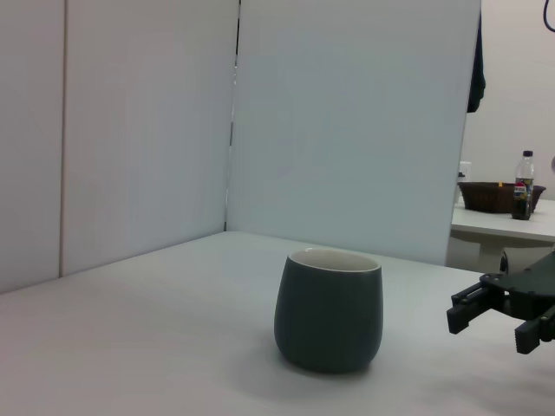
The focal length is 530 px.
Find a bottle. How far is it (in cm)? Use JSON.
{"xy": [525, 171], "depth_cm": 192.4}
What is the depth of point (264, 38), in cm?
94.2
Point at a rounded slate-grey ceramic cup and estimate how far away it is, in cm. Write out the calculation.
Location: (328, 324)
Edge pixels: (276, 306), (382, 316)
Apparent span = sqrt((382 - 276)^2 + (316 - 306)^2) = 106 px
Actual span: about 8.9 cm
Distance = focal length * actual span / apparent span = 530 * 8.9 / 106 = 44.5 cm
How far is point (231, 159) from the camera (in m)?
0.992
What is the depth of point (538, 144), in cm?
258.5
